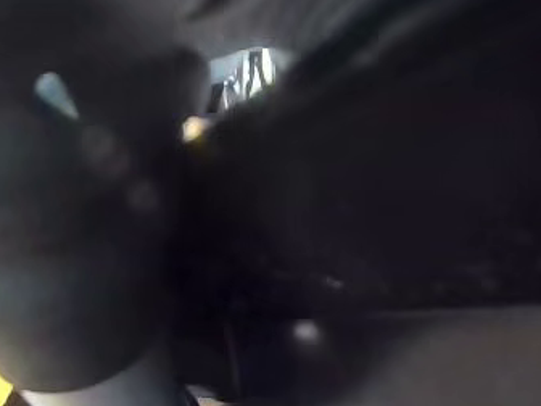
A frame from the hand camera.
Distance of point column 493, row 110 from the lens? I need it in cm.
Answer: 8.0
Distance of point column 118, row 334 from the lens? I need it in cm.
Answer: 6.7
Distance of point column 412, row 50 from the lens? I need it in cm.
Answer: 7.6
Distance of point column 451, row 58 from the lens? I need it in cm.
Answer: 7.6
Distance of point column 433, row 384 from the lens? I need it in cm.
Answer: 8.2
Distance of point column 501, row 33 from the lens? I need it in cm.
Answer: 7.2
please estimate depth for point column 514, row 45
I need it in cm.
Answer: 7.2
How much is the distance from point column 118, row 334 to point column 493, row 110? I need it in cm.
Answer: 6.7
